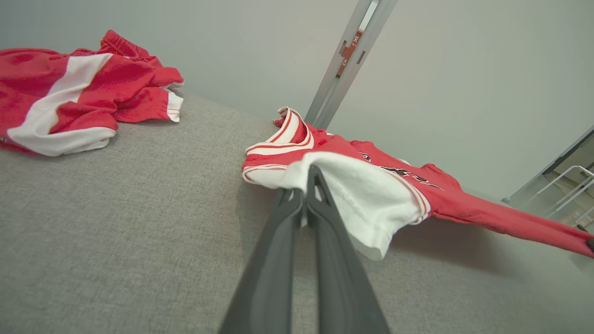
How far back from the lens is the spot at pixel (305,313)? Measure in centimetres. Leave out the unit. 15.8
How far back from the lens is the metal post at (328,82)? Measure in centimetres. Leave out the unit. 64.3
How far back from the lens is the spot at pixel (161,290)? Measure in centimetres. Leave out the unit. 13.7
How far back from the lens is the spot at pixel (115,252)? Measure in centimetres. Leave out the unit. 14.2
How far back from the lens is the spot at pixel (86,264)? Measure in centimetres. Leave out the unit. 13.1
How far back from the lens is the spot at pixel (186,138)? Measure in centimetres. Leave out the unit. 25.0
